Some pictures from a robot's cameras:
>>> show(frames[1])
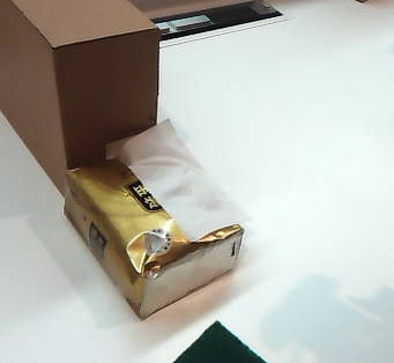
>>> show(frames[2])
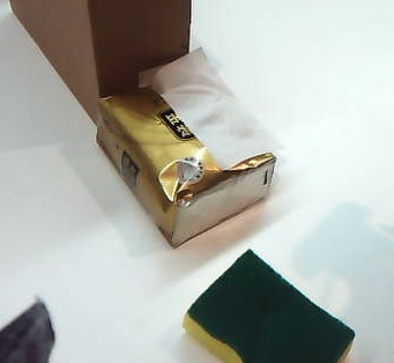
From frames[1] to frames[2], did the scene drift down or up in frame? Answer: up
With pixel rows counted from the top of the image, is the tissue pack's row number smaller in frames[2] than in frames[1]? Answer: yes
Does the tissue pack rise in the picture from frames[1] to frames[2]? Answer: yes
